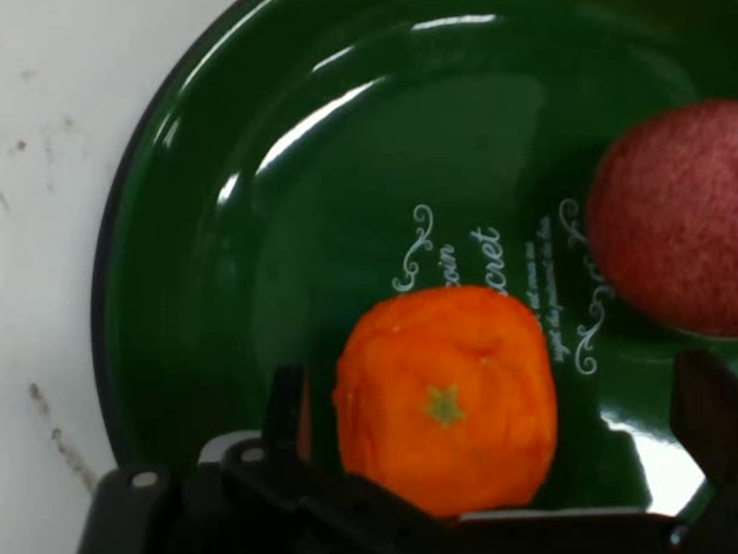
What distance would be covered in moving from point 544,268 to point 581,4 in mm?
78

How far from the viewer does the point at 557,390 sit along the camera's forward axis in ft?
0.747

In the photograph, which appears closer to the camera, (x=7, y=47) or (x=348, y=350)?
(x=348, y=350)

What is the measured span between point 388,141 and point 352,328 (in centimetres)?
5.6

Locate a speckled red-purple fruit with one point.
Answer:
(695, 221)

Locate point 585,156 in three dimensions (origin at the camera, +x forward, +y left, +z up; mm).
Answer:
(241, -63, 35)

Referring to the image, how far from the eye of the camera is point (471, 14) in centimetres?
24.5

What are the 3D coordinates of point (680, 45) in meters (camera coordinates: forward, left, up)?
(0.239, -0.088, 0.066)

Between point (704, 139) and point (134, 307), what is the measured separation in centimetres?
14.9

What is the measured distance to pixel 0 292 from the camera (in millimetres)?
243

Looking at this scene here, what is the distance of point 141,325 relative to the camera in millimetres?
224

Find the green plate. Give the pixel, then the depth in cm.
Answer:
(205,247), 23.4 cm

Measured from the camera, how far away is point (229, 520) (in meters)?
0.126

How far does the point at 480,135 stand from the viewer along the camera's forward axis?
0.796ft

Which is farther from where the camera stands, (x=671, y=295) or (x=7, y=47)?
(x=7, y=47)

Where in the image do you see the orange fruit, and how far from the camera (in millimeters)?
[448,400], 179 millimeters

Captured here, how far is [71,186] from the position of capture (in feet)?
0.818

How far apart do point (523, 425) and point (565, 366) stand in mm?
55

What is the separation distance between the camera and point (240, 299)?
0.766 feet
